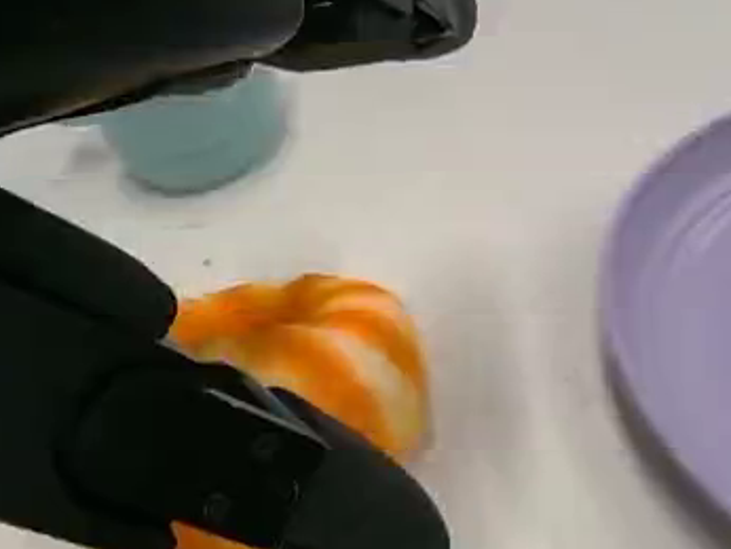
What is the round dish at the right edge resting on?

The dish is resting on a white surface.

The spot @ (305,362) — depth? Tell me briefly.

The camera is 223mm from the spot @ (305,362).

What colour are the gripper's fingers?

The gripper's fingers are black.

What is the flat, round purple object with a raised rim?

A plate

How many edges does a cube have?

Twelve

